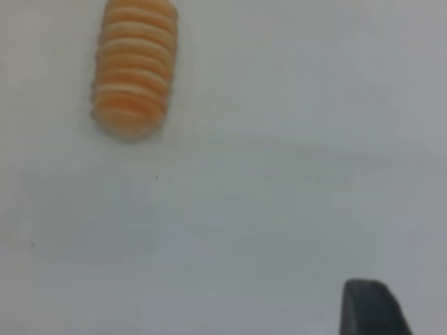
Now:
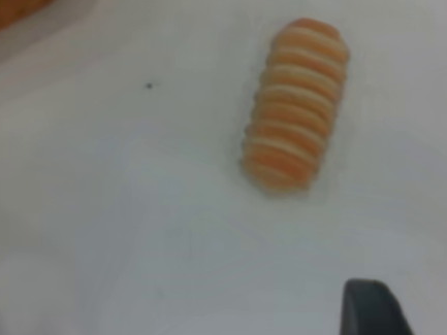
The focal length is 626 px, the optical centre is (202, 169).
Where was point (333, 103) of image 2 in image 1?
[170, 52]
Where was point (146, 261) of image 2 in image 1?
[12, 222]
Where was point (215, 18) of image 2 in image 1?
[47, 1]
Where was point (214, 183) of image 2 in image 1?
[70, 142]
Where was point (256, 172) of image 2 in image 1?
[108, 118]
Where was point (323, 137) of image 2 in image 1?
[166, 80]
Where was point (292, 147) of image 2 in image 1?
[138, 88]
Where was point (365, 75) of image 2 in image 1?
[195, 32]
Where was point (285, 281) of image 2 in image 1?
[153, 213]
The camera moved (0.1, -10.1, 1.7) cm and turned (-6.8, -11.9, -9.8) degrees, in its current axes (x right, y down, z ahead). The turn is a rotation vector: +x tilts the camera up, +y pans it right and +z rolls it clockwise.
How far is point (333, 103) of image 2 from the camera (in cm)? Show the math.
In image 1: (170, 52)
Lens distortion: small
With the camera's turn undone = (170, 52) rotated by (6.8, 11.9, 9.8) degrees = (329, -22)
Parallax in y = -22 - 103 = -125 px
Pixels from centre = -22 - 169 = -191 px
Depth = (focal length * move down - pixels from centre * move ahead) / parallax = (626 * (-10.1) - (-191) * 1.7) / (-125) = (-6322.6 - (-324.7)) / (-125) = -5997.9 / (-125) = 48.0 cm
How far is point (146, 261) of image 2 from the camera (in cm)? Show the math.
In image 1: (12, 222)
Lens distortion: small
With the camera's turn undone = (12, 222) rotated by (6.8, 11.9, 9.8) degrees = (147, 126)
Parallax in y = 126 - 261 = -135 px
Pixels from centre = 126 - 169 = -43 px
Depth = (focal length * move down - pixels from centre * move ahead) / parallax = (626 * (-10.1) - (-43) * 1.7) / (-135) = (-6322.6 - (-73.1)) / (-135) = -6249.5 / (-135) = 46.3 cm
